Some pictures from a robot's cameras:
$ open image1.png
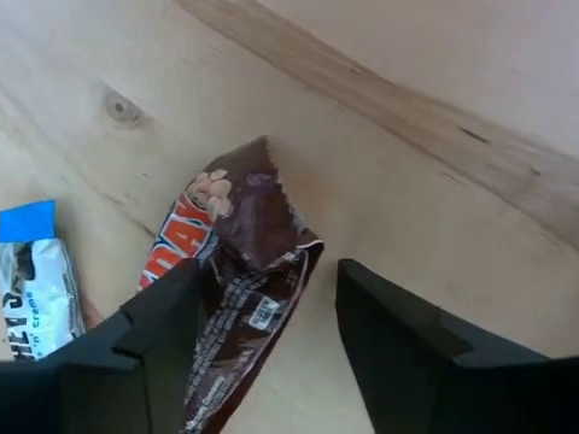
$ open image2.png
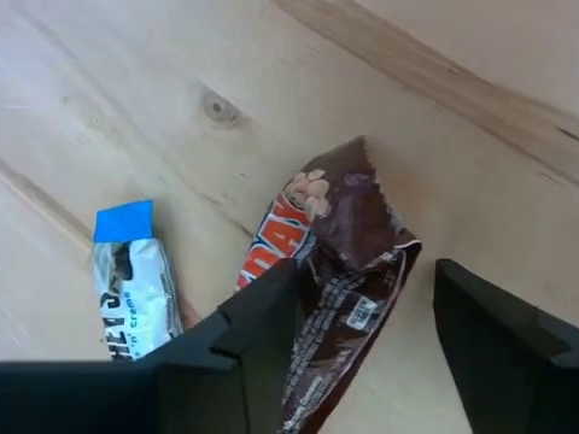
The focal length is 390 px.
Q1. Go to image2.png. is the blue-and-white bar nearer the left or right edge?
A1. left

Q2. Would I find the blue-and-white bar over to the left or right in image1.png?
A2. left

